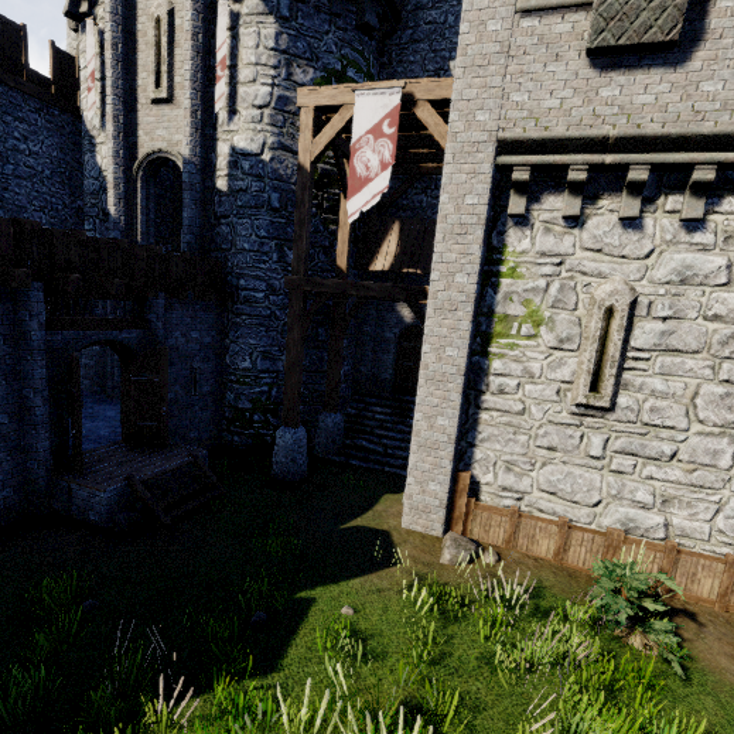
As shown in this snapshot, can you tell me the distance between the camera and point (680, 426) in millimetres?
8577

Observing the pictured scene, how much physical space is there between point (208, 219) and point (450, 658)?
13308 mm

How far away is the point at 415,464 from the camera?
10.0 m

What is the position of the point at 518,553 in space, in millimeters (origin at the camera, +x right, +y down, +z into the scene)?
(3299, 4083, 9529)

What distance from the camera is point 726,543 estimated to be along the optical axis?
8439 millimetres

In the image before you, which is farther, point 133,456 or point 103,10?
point 103,10

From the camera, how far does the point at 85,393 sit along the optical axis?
16.7 m

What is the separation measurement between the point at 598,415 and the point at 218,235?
11739mm

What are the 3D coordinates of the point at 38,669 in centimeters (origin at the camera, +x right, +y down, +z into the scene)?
(-417, 386, 553)

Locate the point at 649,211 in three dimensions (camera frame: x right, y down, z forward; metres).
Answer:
(5.23, -2.84, 8.53)

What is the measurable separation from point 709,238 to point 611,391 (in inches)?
123

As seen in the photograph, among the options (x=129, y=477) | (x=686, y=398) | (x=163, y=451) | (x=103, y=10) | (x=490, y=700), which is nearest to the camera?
(x=490, y=700)

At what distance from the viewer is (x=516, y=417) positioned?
380 inches

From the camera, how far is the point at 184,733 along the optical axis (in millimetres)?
4831

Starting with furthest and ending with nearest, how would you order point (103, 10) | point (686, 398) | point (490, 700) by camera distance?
point (103, 10) → point (686, 398) → point (490, 700)

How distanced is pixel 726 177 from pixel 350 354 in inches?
448

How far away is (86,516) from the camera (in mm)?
9215

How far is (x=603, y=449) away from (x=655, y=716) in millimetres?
4591

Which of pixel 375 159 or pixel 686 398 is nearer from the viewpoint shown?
pixel 686 398

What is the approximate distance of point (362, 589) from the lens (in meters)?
7.76

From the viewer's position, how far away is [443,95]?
10172 mm

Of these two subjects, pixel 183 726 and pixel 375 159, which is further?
pixel 375 159

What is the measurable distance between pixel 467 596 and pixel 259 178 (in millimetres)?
12314
